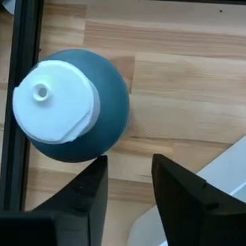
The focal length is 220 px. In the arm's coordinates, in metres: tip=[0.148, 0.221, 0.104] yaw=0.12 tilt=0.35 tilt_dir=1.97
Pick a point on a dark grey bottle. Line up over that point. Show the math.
Dark grey bottle: at (72, 102)
Going straight down, the gripper lands at: (132, 142)
Offset right in the picture ≈ -0.017 m
Offset up in the picture ≈ 0.026 m
Picture right, in the arm's axes = (cos(yaw), sin(yaw)) = (cos(0.12), sin(0.12)) = (0.993, 0.120)
Picture up, in the arm's axes = (-sin(yaw), cos(yaw)) = (-0.120, 0.993)
Move = offset right × picture right + offset up × picture up = -0.017 × (0.993, 0.120) + 0.026 × (-0.120, 0.993) = (-0.020, 0.024) m
New position = tip + move = (0.148, 0.221) + (-0.020, 0.024) = (0.128, 0.245) m
Distance to move = √((-0.020)² + 0.024²) = 0.031 m
Lined up already (within 0.02 m)? 0.031 ≥ 0.02, so no
